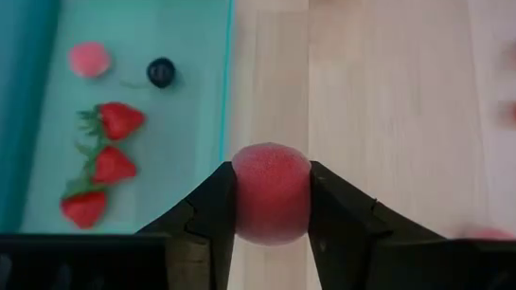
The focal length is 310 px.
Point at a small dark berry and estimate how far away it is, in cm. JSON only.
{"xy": [161, 68], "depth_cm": 25.3}
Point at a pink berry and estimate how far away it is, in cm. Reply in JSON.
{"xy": [87, 56], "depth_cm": 25.9}
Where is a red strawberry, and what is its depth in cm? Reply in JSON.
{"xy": [83, 206], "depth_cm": 23.5}
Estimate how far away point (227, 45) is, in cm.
27.5
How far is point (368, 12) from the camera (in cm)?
27.5
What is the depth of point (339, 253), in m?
0.070
